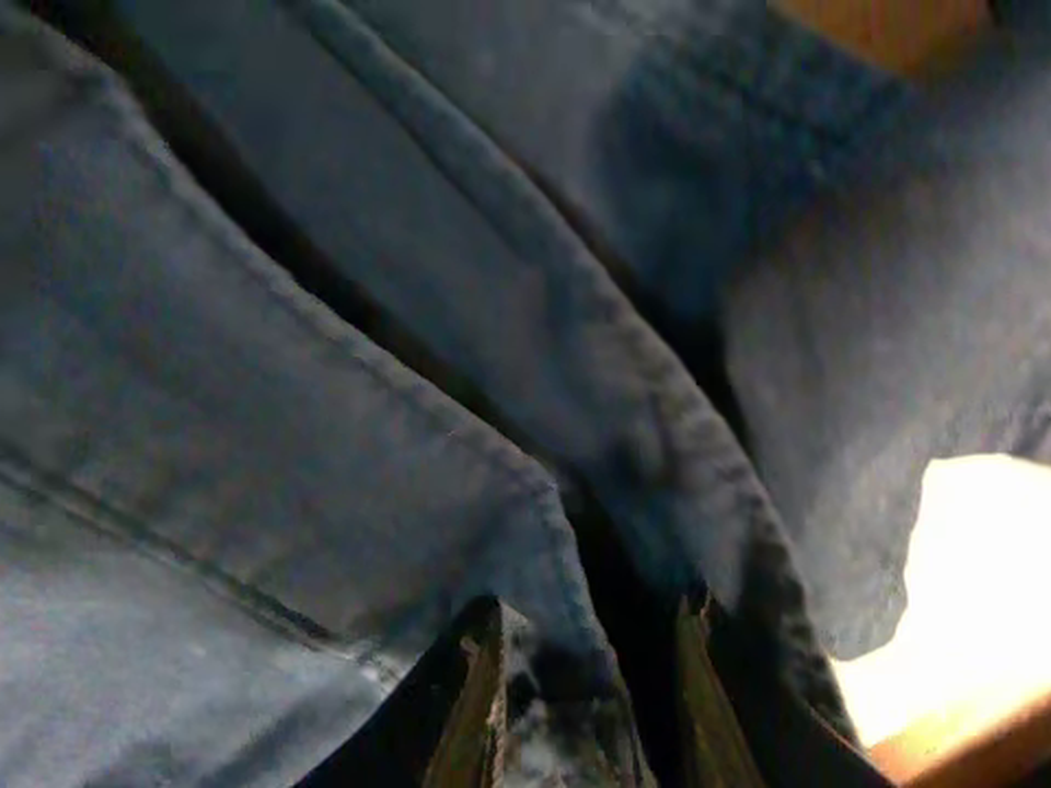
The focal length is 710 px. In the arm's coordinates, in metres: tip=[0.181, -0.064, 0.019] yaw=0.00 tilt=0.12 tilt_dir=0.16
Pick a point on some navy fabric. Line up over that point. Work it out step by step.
Navy fabric: pixel (572, 592)
Spot straight below the gripper: (567, 552)
Error right in the image: about 0.000 m
Error up in the image: about -0.005 m
Image right, in the arm's axes = (cos(yaw), sin(yaw)) = (cos(0.00), sin(0.00)) = (1.000, 0.000)
Image up, in the arm's axes = (-sin(yaw), cos(yaw)) = (0.000, 1.000)
Move = error right * image right + error up * image up = 0.000 * (1.000, 0.000) + (-0.005) * (0.000, 1.000) = (0.000, -0.005) m
New position = tip + move = (0.181, -0.064) + (0.000, -0.005) = (0.181, -0.069) m
Length of the move = sqrt(0.000^2 + (-0.005)^2) = 0.005 m
Lined up before moving (within 0.02 m)? 0.005 < 0.02, so yes
